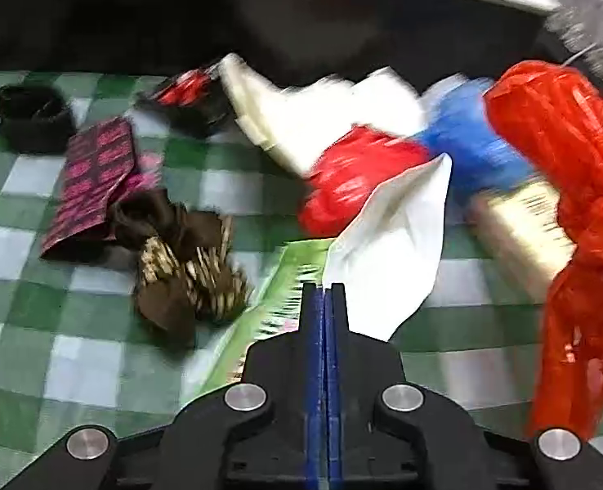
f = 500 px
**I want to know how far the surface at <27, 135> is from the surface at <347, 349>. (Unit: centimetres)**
24.9 cm

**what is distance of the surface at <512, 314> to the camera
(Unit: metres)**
Estimated at 0.249 m.

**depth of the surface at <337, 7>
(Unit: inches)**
11.9 in or so.

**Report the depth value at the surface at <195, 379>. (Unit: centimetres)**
Around 20.6 cm.

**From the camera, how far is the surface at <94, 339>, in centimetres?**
20.8 cm or so.

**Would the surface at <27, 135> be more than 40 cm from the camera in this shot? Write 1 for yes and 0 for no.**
0

